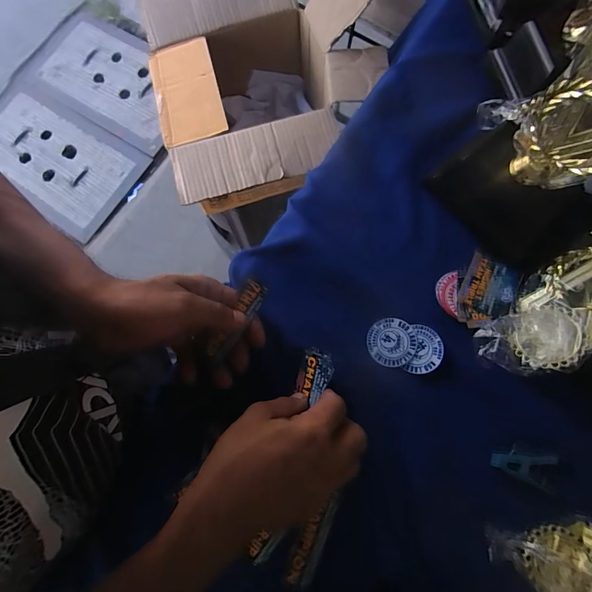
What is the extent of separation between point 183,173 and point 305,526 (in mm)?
494

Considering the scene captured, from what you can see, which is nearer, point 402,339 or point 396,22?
point 402,339

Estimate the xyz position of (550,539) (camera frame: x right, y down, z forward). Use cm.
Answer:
(21.5, 20.6, 30.4)

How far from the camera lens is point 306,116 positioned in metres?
0.572

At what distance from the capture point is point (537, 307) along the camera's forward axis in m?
0.341

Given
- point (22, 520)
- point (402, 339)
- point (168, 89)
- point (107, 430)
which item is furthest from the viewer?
point (168, 89)

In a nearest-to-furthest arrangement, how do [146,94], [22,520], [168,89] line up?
[22,520] → [168,89] → [146,94]

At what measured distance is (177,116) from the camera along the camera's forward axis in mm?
587

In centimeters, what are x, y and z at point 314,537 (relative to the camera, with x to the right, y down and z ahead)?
(1.6, 20.9, 31.2)

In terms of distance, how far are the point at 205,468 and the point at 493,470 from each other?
0.249 metres

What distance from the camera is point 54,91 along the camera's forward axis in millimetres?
1605

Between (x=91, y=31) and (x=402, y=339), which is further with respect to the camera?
(x=91, y=31)

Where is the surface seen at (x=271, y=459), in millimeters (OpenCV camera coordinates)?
(-16, 112, 245)

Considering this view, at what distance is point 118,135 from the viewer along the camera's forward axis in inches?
60.96

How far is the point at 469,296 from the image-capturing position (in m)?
0.347

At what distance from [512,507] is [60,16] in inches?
91.46

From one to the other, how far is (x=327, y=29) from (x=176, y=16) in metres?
0.258

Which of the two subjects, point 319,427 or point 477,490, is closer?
point 319,427

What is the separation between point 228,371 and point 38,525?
0.531 feet

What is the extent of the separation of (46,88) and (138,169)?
0.619 m

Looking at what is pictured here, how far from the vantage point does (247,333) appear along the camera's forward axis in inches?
12.53

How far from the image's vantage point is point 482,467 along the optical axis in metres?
0.320

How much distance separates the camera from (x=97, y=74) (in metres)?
1.594
